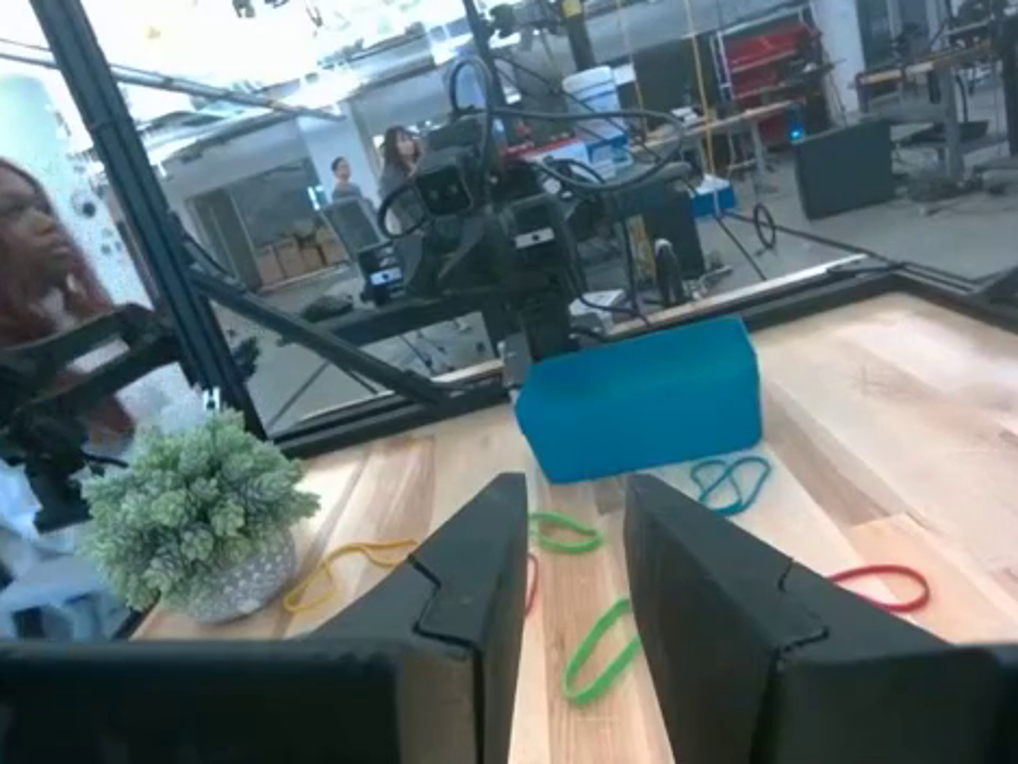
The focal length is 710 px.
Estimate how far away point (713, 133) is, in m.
4.10
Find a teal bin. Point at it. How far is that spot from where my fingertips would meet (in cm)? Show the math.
Where the fingertips would meet: pixel (580, 498), depth ~ 10.9 cm
Teal bin: pixel (634, 404), depth ~ 51.1 cm
Ahead = object depth - fingertip depth = 51.1 - 10.9 = 40.2 cm
Right of the fingertips ~ 7.8 cm
Down from the fingertips ~ 0.1 cm
Total distance = sqrt(ahead**2 + right**2 + down**2) = sqrt(40.2**2 + 7.8**2 + 0.1**2) = 40.9 cm
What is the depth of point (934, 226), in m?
3.92
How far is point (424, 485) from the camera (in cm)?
63.0
